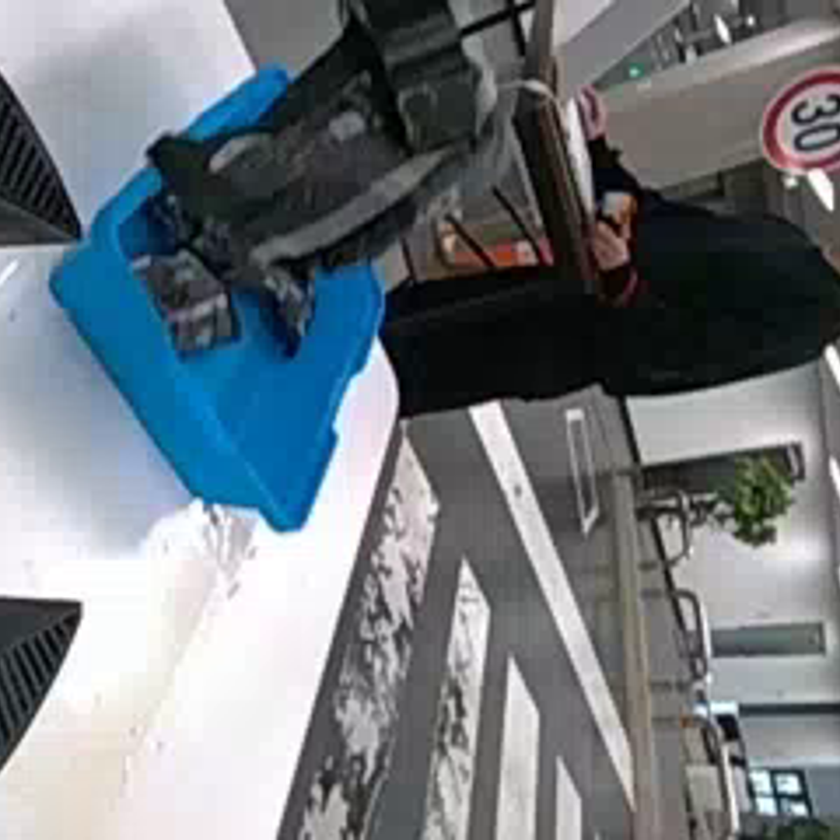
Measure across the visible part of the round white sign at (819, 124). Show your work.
Actual span: about 39.8 cm
Opposite edges: (819, 68), (819, 169)
Apparent span = 169 - 68 = 101 px
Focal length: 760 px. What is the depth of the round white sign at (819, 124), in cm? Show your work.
Distance = focal length * actual span / apparent span = 760 * 39.8 / 101 = 299.5 cm
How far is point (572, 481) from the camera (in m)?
6.161
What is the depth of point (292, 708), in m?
0.583
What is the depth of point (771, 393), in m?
7.915
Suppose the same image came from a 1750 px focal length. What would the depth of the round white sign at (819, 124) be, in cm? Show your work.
Distance = focal length * actual span / apparent span = 1750 * 39.8 / 101 = 689.6 cm
